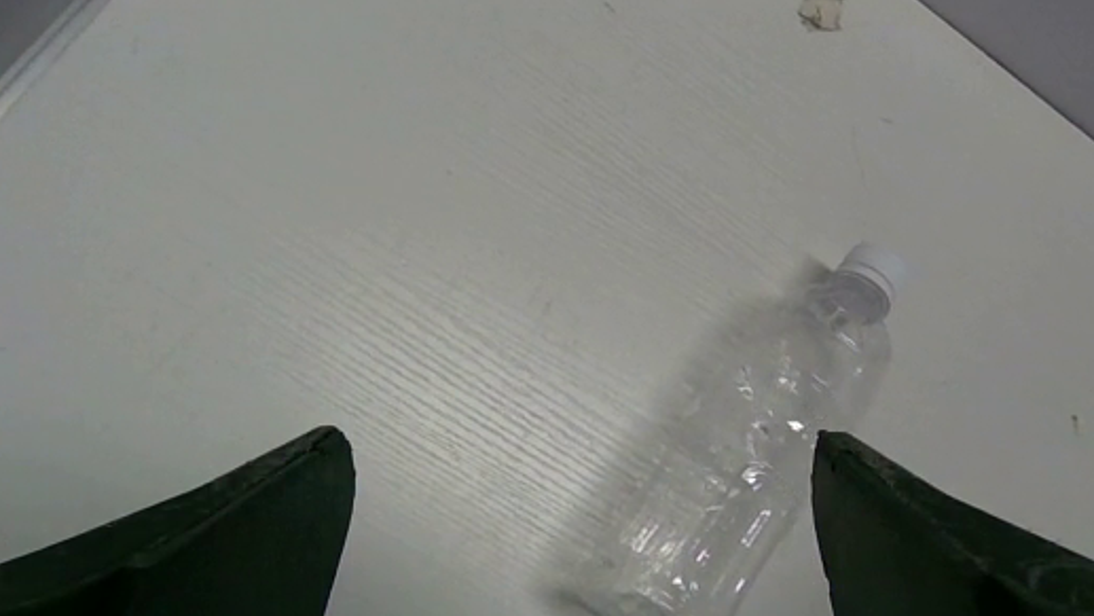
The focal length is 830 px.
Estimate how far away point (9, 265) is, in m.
0.31
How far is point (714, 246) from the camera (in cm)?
40.6
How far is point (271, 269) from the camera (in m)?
0.34
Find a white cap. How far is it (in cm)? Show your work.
Position in the image: (874, 263)
Opposite edges: (850, 250), (900, 286)
Size in pixels = √((900 - 850)² + (286 - 250)²) = 62 px
True size ≈ 2.8 cm
Depth = focal length × true size / size in pixels = 830 × 2.8 / 62 = 37.5 cm
